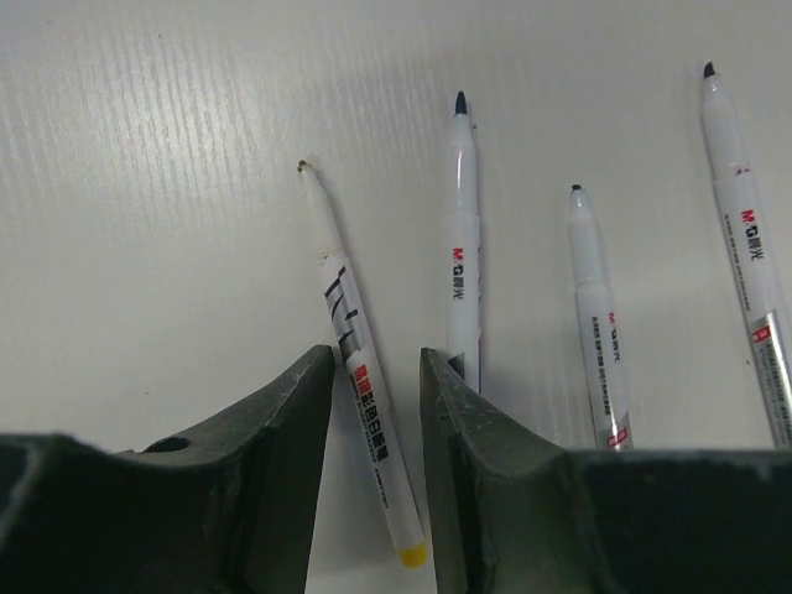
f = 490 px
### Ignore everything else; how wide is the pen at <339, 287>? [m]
0.010 meters

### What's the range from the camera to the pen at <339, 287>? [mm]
148 millimeters

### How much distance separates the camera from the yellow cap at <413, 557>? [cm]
15.7 centimeters

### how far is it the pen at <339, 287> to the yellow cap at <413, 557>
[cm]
9.1 centimeters

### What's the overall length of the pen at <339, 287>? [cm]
13.3 centimeters

